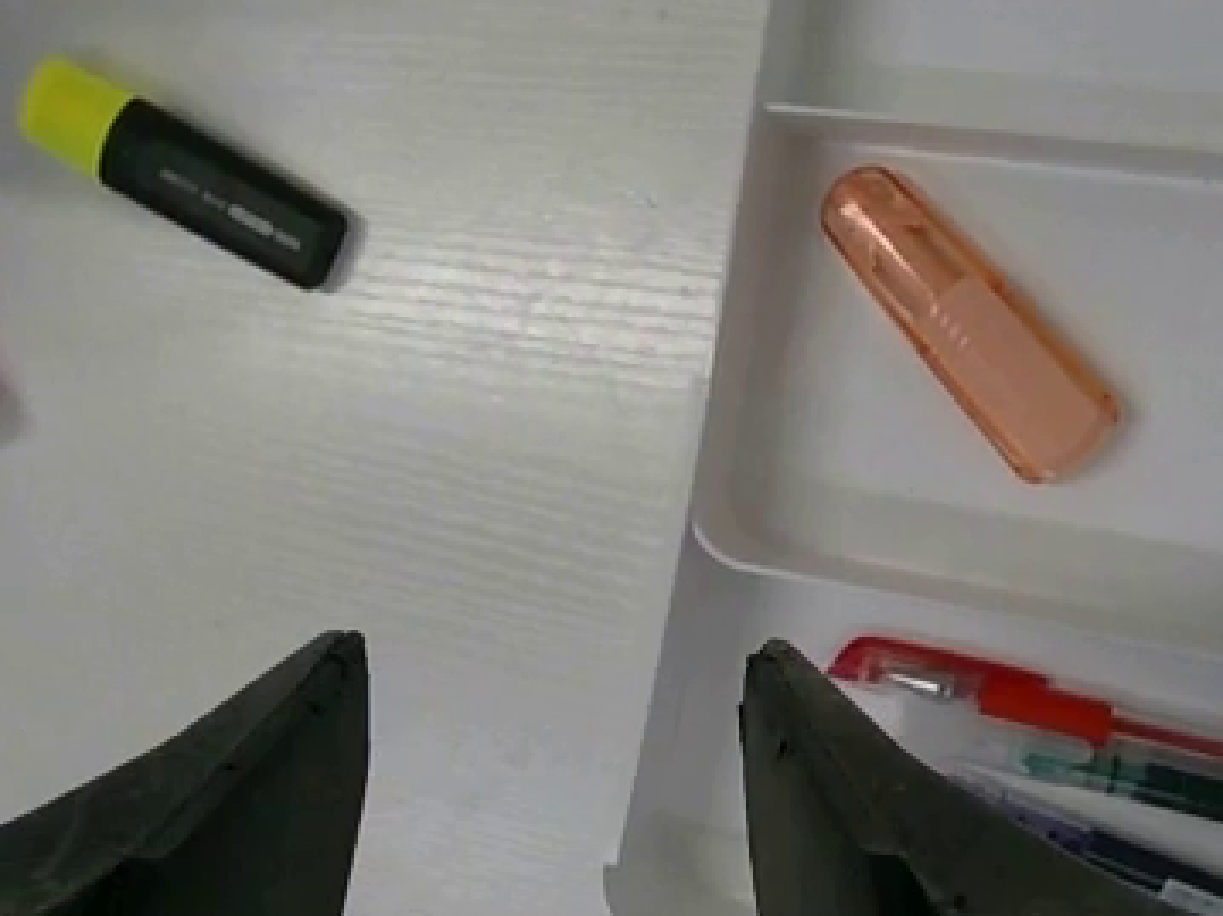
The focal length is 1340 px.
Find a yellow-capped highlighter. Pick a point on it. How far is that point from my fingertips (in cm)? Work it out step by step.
Where the fingertips would meet: at (549, 666), depth ≈ 14.9 cm
Yellow-capped highlighter: at (83, 120), depth ≈ 37.7 cm
Ahead = object depth − fingertip depth = 37.7 − 14.9 = 22.8 cm
Right of the fingertips ≈ -14.1 cm
Down from the fingertips ≈ -12.5 cm
Total distance = √(ahead² + right² + down²) = √(22.8² + (-14.1)² + (-12.5)²) = 29.6 cm
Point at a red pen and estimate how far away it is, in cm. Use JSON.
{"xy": [1006, 692], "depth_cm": 31.4}
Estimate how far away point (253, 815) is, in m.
0.103
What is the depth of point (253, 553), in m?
0.389
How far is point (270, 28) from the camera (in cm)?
37.4
